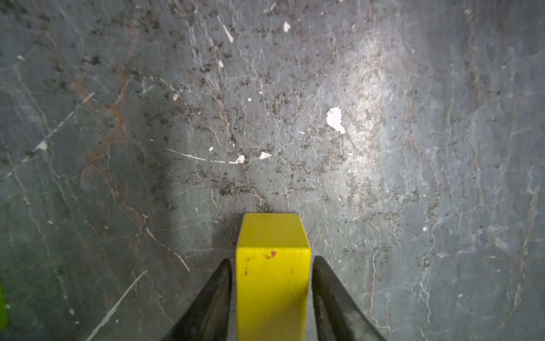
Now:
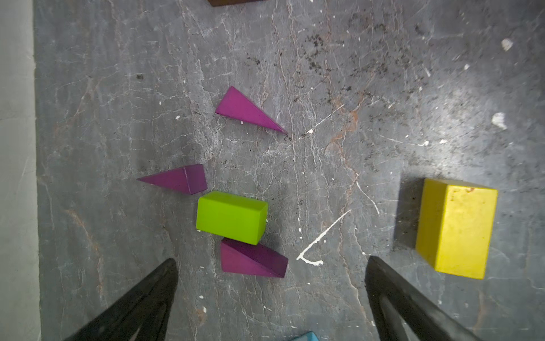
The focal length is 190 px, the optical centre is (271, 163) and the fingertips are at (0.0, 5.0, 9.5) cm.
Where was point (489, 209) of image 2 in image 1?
[301, 279]
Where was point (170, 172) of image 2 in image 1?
out of view
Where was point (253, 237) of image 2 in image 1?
out of view
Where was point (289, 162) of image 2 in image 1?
[18, 206]
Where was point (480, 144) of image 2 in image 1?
[314, 157]
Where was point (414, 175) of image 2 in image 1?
[231, 210]
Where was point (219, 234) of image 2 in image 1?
out of view
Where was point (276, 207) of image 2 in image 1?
[19, 284]
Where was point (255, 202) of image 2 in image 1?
out of view
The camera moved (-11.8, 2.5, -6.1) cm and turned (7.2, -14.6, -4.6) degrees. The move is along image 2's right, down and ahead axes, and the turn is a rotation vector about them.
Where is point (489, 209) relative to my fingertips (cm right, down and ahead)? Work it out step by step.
Match in image 1: (301, 279)
Lens distortion: small
Without the rotation = (301, 279) rotated by (-7.2, 14.6, 4.6) degrees = (347, 330)
Disparity in x = 347 - 489 = -142 px
Pixels from centre = 347 - 271 = 76 px
Depth = (focal length * move right - pixels from centre * move ahead) / disparity = (190 * (-11.8) - 76 * (-6.1)) / (-142) = (-2242 - (-463.6)) / (-142) = -1778.4 / (-142) = 12.5 cm
Right of the camera = (x - centre x) * depth / focal length = (489 - 271) * 12.5 / 190 = 14.3 cm
Down from the camera = (y - centre y) * depth / focal length = (209 - 163) * 12.5 / 190 = 3.0 cm
Offset = (right, down, depth) - fingertips = (14.3, 3.0, 12.5) - (0.0, 5.0, 9.5) = (14.3, -2.0, 3.0) cm
Between the fingers? no
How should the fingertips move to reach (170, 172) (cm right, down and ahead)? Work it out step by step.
Match in image 1: out of view, so can't triangulate
Depth by eye ≈ 17.8 cm
Right of the camera = (x - centre x) * depth / focal length = (170 - 271) * 17.8 / 190 = -9.5 cm
Down from the camera = (y - centre y) * depth / focal length = (172 - 163) * 17.8 / 190 = 0.8 cm
Offset = (right, down, depth) - fingertips = (-9.5, 0.8, 17.8) - (0.0, 5.0, 9.5) = (-9.5, -4.2, 8.3) cm
Between the fingers? no
